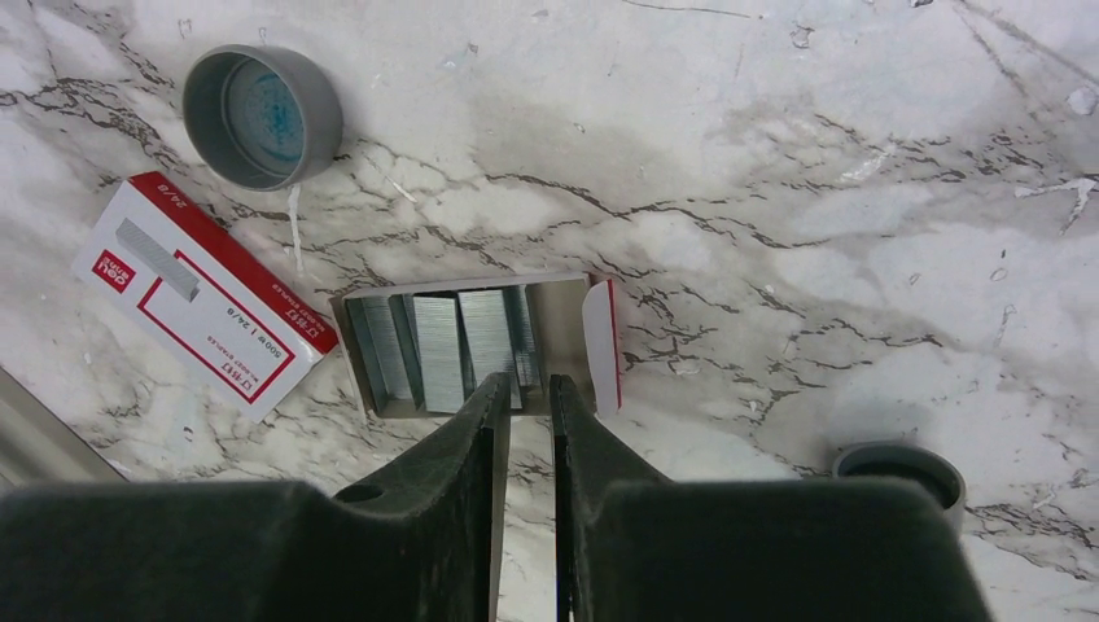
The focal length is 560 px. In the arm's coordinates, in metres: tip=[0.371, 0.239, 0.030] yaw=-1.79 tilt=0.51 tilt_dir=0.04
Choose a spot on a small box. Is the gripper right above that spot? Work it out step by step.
Small box: at (570, 301)
Going straight down, the gripper lands at: (538, 370)
Error right in the picture ≈ 0.009 m
Error up in the picture ≈ 0.020 m
Picture right, in the arm's axes = (cos(yaw), sin(yaw)) = (cos(-1.79), sin(-1.79)) = (-0.217, -0.976)
Picture up, in the arm's axes = (-sin(yaw), cos(yaw)) = (0.976, -0.217)
Move = error right × picture right + error up × picture up = 0.009 × (-0.217, -0.976) + 0.020 × (0.976, -0.217) = (0.018, -0.013) m
New position = tip + move = (0.371, 0.239) + (0.018, -0.013) = (0.389, 0.226) m
Length of the move = √(0.018² + (-0.013)²) = 0.022 m
Lined up (within 0.02 m)? 0.022 ≥ 0.02, so no
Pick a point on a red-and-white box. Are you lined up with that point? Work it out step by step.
Red-and-white box: at (162, 259)
Going straight down, the gripper lands at: (538, 370)
Error right in the picture ≈ -0.104 m
Error up in the picture ≈ 0.031 m
Picture right, in the arm's axes = (cos(yaw), sin(yaw)) = (cos(-1.79), sin(-1.79)) = (-0.217, -0.976)
Picture up, in the arm's axes = (-sin(yaw), cos(yaw)) = (0.976, -0.217)
Move = error right × picture right + error up × picture up = -0.104 × (-0.217, -0.976) + 0.031 × (0.976, -0.217) = (0.053, 0.095) m
New position = tip + move = (0.371, 0.239) + (0.053, 0.095) = (0.424, 0.334) m
Length of the move = √(0.053² + 0.095²) = 0.109 m
Lined up (within 0.02 m)? 0.109 ≥ 0.02, so no
